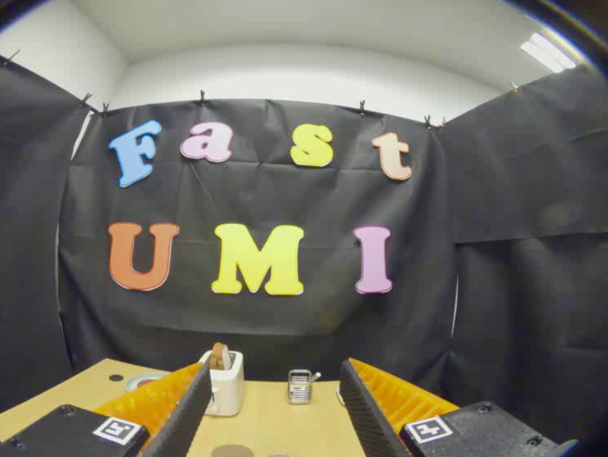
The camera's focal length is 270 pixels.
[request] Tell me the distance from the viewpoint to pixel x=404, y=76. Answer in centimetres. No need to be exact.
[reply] 144 cm.
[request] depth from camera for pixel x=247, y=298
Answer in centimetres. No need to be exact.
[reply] 96 cm.
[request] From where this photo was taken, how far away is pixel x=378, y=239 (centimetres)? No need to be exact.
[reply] 108 cm.
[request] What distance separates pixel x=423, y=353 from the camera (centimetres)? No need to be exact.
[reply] 99 cm.
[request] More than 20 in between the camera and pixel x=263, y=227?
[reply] Yes.
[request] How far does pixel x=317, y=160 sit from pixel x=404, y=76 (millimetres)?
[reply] 1093 mm.
